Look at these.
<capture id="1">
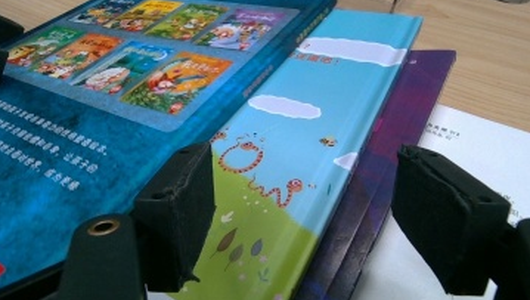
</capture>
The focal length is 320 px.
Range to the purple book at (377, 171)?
approx. 5.3 inches

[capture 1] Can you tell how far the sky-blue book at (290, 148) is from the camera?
approx. 5.5 inches

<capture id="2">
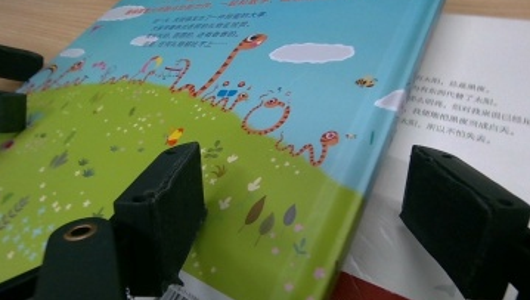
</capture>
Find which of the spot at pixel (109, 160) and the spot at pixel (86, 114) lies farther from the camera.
the spot at pixel (86, 114)

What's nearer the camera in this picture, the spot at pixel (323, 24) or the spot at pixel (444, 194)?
the spot at pixel (444, 194)

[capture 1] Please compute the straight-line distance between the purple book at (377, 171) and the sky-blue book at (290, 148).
approx. 1.5 inches

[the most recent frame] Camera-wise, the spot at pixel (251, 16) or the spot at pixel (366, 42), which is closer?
the spot at pixel (366, 42)

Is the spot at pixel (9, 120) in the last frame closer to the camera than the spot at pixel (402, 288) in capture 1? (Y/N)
N

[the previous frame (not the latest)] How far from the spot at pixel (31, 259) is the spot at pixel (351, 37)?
approx. 7.4 inches

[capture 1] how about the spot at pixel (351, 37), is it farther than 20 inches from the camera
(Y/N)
N

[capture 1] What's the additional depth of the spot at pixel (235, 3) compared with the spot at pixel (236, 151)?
approx. 3.9 inches

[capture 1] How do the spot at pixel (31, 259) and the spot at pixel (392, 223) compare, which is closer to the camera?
the spot at pixel (31, 259)

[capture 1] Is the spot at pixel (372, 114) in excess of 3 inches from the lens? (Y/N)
Y

